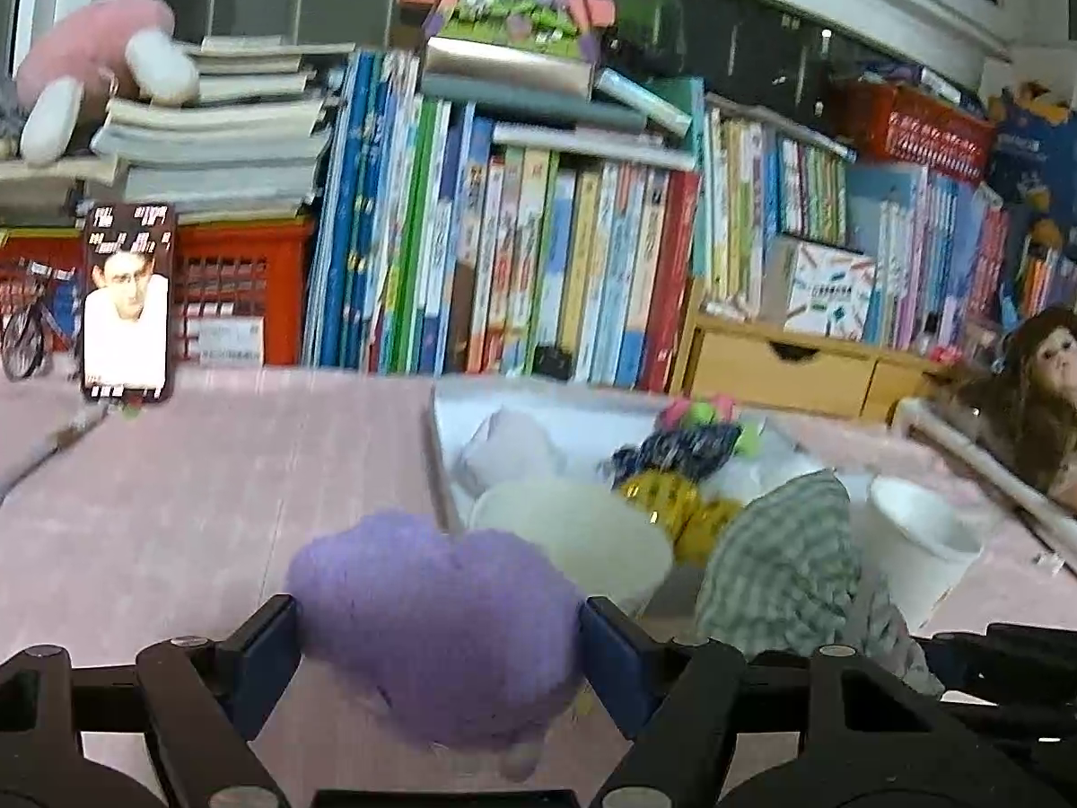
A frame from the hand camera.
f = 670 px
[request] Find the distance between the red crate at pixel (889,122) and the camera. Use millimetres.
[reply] Approx. 589 millimetres
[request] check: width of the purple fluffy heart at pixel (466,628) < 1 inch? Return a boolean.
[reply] False
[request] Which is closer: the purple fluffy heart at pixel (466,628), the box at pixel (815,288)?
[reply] The purple fluffy heart
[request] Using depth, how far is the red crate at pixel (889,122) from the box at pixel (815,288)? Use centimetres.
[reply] Approx. 25.1 centimetres
